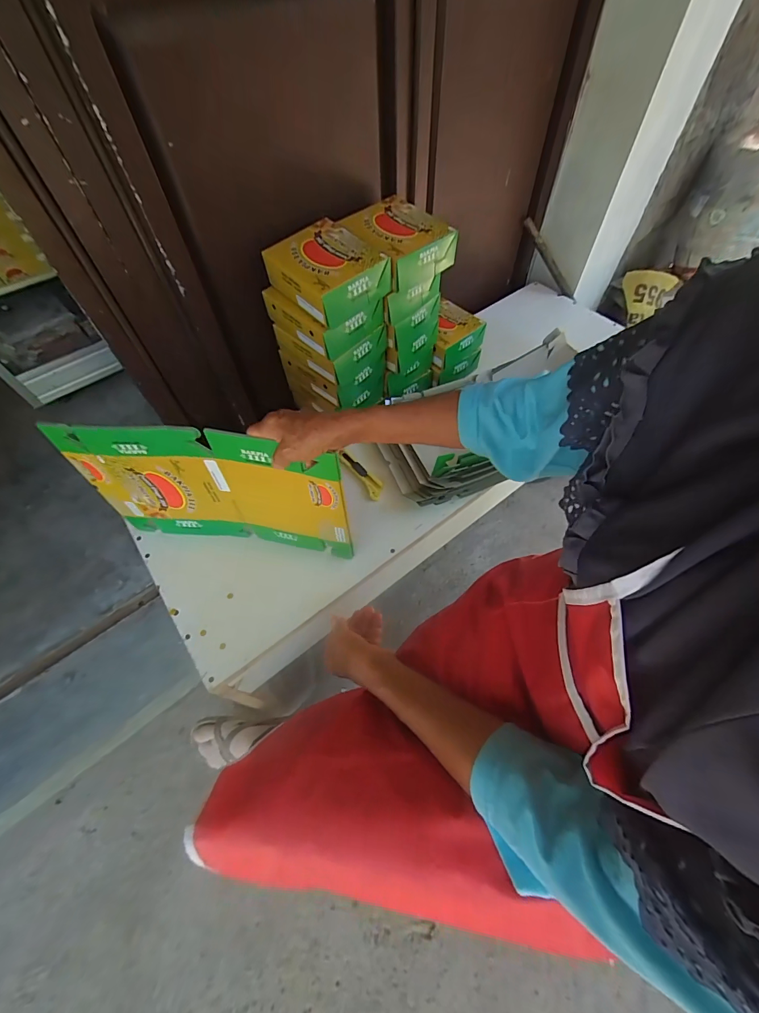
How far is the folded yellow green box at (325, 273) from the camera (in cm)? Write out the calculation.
Edge pixels: (287, 298), (370, 243)
Physical size ≈ 15.4 cm
Size in pixels = √((370 − 287)² + (298 − 243)²) = 100 px
Focal length ≈ 390 px
Depth = focal length × physical size / size in pixels = 390 × 15.4 / 100 = 60.1 cm
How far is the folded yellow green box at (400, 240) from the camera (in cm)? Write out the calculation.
Edge pixels: (369, 206), (431, 283)
Physical size ≈ 16.0 cm
Size in pixels = √((431 − 369)² + (283 − 206)²) = 99 px
Depth = focal length × physical size / size in pixels = 390 × 16.0 / 99 = 63.0 cm
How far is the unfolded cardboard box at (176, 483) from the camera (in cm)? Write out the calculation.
Edge pixels: (47, 439), (342, 481)
Physical size ≈ 45.0 cm
Size in pixels = √((342 − 47)² + (481 − 439)²) = 298 px
Depth = focal length × physical size / size in pixels = 390 × 45.0 / 298 = 58.9 cm
